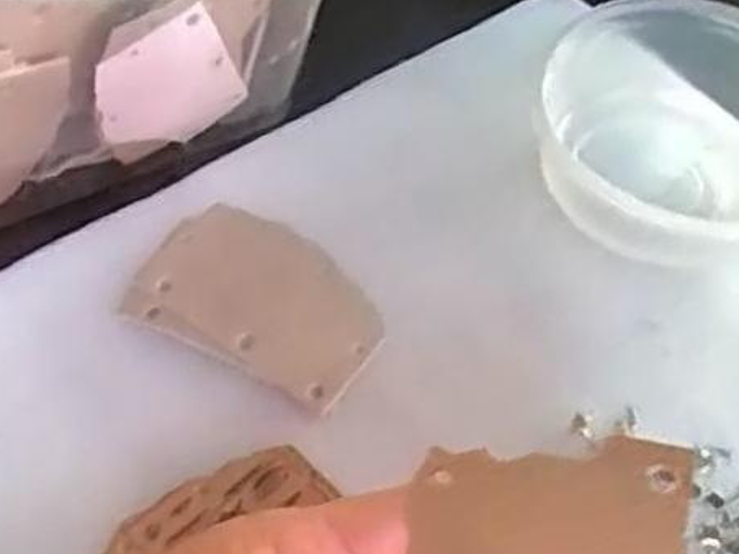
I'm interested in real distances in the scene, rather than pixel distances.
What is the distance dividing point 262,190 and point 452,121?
0.282 ft

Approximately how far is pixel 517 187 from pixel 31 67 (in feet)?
0.633

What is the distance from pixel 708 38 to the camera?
0.427 m

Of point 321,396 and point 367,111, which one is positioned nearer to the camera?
point 321,396

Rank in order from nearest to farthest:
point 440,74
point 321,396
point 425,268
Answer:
point 321,396 → point 425,268 → point 440,74

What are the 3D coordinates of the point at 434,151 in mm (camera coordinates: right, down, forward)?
(25, -50, 440)

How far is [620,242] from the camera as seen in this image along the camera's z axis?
416 mm

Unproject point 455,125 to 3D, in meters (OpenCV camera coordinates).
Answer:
(0.035, -0.062, 0.449)

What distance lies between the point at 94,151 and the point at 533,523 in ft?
0.861

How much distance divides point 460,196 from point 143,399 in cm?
14.9

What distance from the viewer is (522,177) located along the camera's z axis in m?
0.439

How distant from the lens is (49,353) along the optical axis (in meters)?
0.370

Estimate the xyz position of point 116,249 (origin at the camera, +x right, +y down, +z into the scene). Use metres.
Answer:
(-0.092, -0.010, 0.393)

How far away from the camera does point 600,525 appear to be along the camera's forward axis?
0.222 meters

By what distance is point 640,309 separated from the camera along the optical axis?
0.412 meters

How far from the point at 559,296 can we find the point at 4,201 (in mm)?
215

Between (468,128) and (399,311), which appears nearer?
(399,311)

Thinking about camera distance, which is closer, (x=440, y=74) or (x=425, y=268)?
(x=425, y=268)

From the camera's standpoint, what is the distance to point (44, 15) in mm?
346

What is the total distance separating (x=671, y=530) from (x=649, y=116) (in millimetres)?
272

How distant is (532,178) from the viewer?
439 millimetres

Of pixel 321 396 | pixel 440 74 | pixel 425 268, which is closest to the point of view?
pixel 321 396

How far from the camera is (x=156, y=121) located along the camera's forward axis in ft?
1.360
